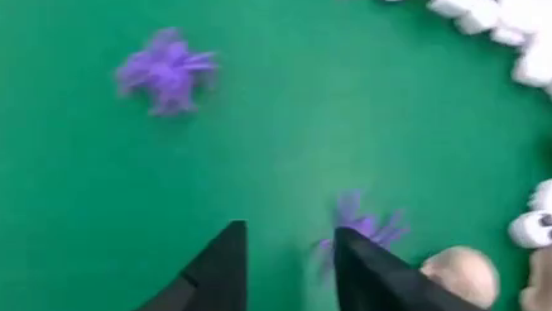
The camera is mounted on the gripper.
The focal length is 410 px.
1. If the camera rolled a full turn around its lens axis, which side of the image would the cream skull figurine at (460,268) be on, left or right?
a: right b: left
a
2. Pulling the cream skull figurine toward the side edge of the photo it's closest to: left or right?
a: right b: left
a
